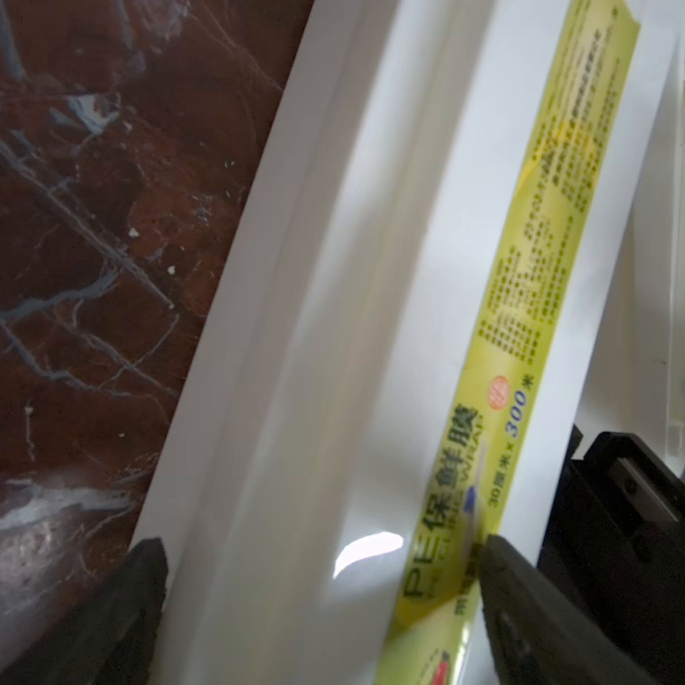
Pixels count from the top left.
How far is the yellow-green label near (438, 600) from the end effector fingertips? about 0.030 meters
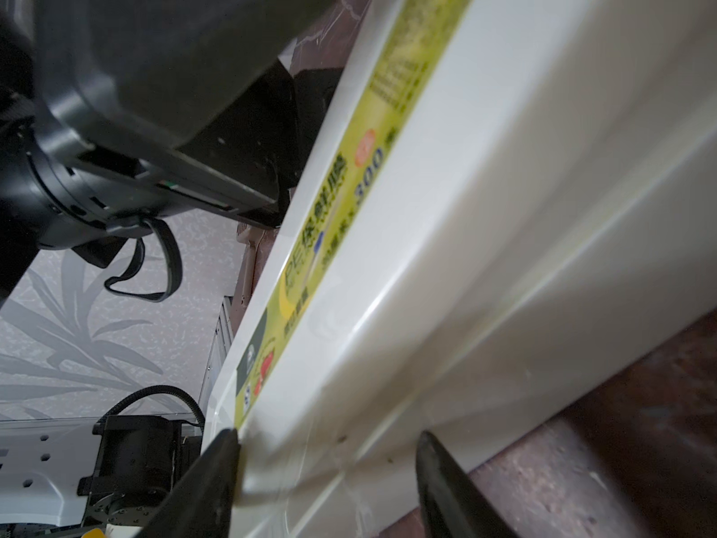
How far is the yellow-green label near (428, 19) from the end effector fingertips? about 0.103 meters
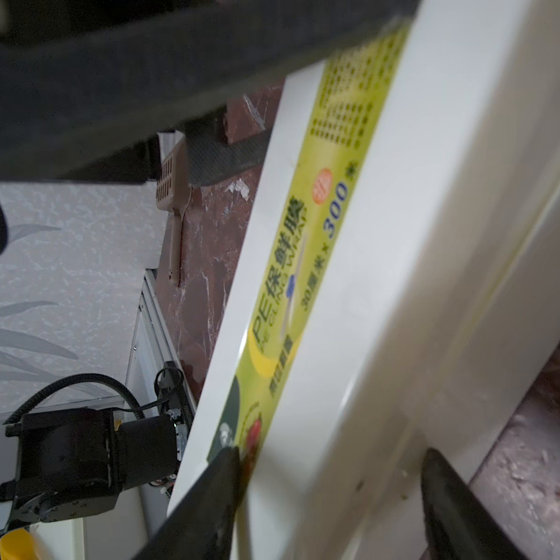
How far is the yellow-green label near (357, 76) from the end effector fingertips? about 0.095 meters
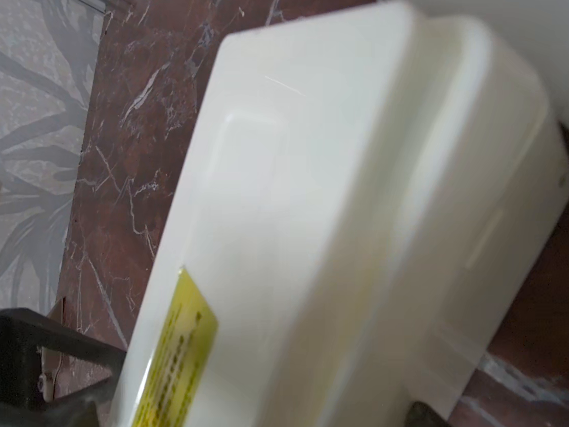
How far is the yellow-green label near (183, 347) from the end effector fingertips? about 0.025 meters
